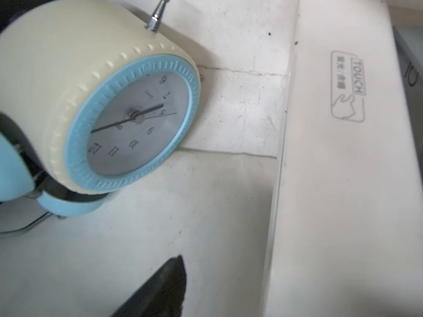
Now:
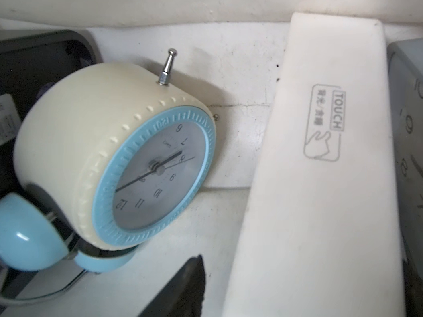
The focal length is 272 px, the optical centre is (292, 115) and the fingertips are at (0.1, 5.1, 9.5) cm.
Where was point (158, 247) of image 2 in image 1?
[129, 199]
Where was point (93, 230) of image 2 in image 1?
[63, 167]
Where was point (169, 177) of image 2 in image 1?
[146, 130]
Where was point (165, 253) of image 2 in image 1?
[136, 206]
